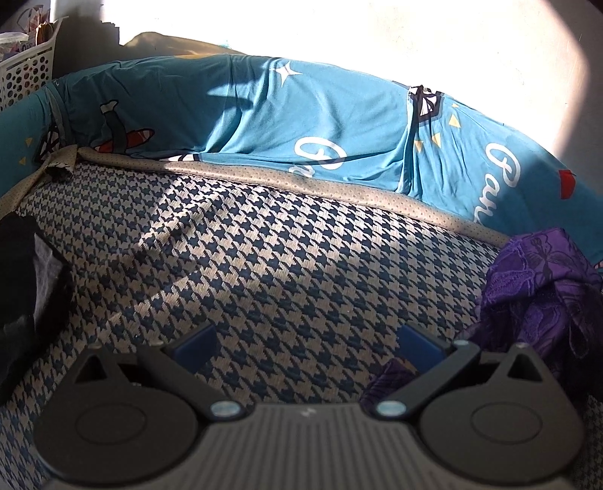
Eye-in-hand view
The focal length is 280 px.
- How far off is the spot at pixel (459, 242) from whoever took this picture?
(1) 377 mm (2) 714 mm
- 1
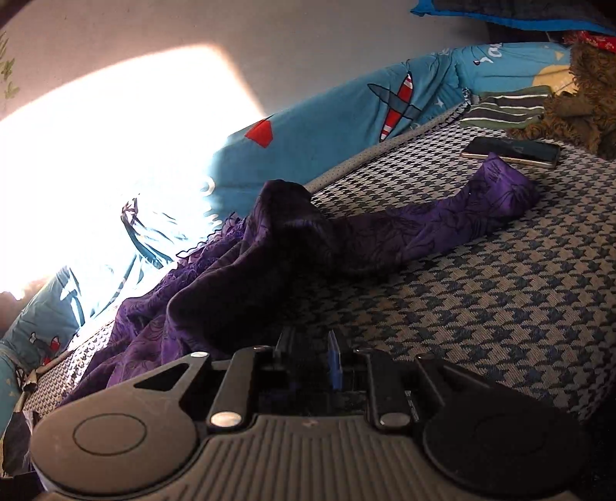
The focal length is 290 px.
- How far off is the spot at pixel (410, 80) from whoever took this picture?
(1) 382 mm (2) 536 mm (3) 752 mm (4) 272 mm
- 2
